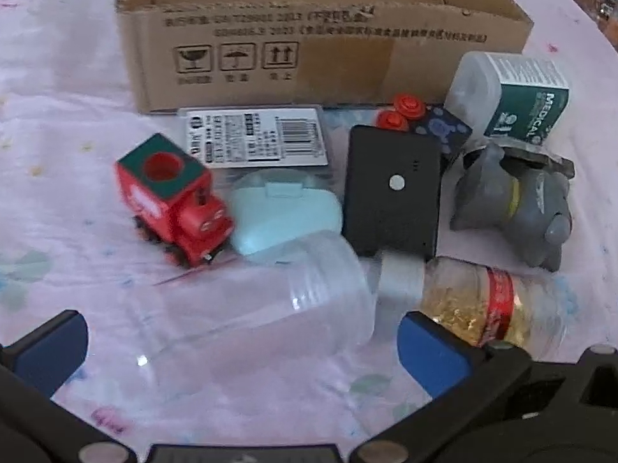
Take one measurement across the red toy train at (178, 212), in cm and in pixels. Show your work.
True size ≈ 6.1 cm
Opposite edges: (145, 141), (202, 262)
Size in pixels = sqrt((202 - 145)^2 + (262 - 141)^2) = 134 px
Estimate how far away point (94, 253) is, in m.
0.23
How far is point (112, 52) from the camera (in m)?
0.32
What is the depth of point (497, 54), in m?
0.24
